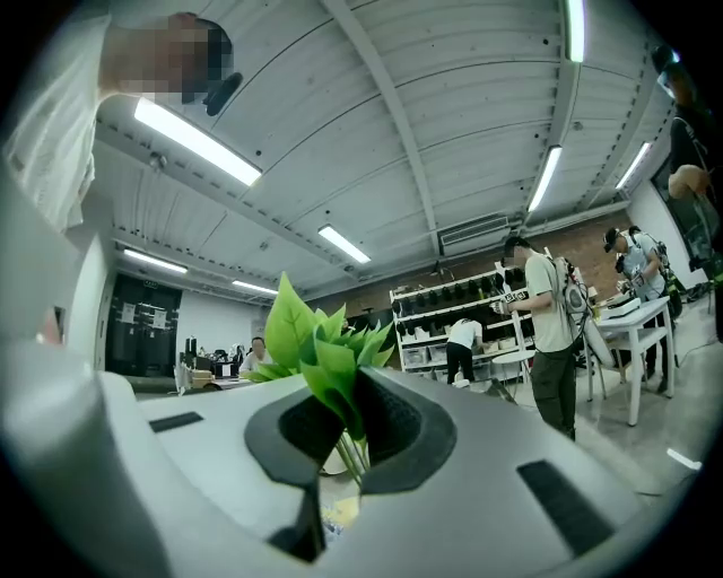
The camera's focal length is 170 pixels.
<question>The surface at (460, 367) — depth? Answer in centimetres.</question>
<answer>Approx. 201.9 centimetres.</answer>
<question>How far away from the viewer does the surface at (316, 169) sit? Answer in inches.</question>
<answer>Approx. 65.0 inches.</answer>
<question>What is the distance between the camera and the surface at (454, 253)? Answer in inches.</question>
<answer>Approx. 131.9 inches.</answer>
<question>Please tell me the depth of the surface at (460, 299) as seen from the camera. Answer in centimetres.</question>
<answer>Approx. 267.8 centimetres.</answer>
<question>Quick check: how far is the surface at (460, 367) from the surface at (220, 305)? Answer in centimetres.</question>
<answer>Approx. 581.5 centimetres.</answer>
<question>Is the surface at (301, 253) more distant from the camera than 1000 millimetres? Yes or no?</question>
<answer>Yes.</answer>
